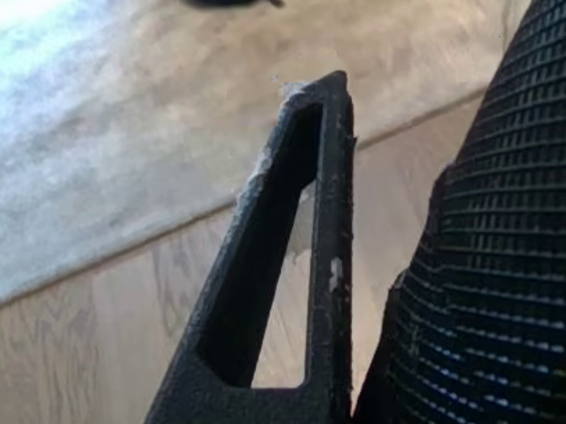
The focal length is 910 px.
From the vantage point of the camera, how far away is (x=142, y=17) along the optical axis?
2370mm

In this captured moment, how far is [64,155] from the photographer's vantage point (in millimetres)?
2114

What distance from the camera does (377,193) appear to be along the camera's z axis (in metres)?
1.740

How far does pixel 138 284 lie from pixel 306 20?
30.45 inches

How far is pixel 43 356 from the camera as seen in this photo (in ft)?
5.781

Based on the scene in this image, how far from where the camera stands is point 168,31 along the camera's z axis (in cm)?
228.8

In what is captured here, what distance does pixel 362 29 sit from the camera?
2.061 metres

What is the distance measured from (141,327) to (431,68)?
2.636 ft

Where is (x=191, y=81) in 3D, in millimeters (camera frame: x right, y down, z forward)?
(-211, -314, 2138)

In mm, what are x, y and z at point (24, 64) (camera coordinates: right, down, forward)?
(-669, -392, 2402)

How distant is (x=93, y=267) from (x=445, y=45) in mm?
879

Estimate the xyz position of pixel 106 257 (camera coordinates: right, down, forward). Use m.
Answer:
(-0.350, 0.088, 1.866)

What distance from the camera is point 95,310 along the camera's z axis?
1794 mm

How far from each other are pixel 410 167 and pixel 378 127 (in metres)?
0.131

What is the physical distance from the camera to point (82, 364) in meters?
1.720

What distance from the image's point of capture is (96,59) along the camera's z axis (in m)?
2.316
